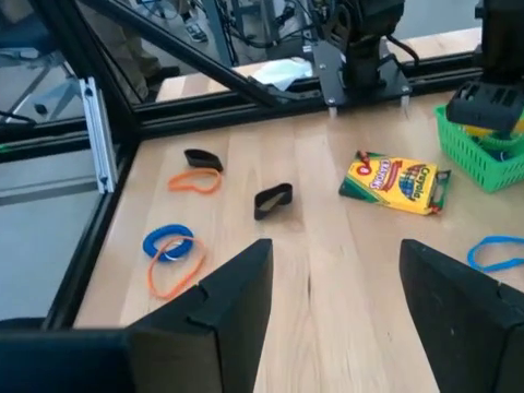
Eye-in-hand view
### Moving the gripper left: does that take it away from the yellow-and-green crayon box @ [392, 181]? (Y/N)
Y.

### Quick check: if the gripper pushes 13 centimeters straight ahead, do the fingertips go beyond the yellow-and-green crayon box @ [392, 181]? (Y/N)
N.

